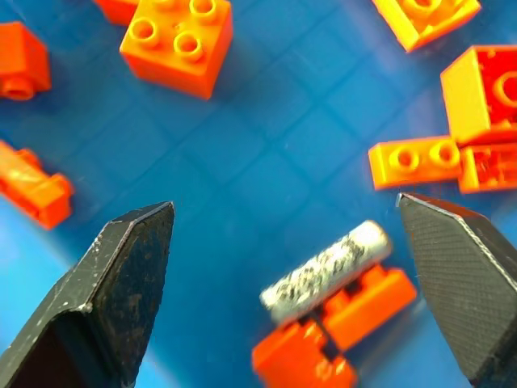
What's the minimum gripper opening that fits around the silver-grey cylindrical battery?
14 millimetres
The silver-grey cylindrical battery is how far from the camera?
109 millimetres
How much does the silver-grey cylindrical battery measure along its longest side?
50 millimetres
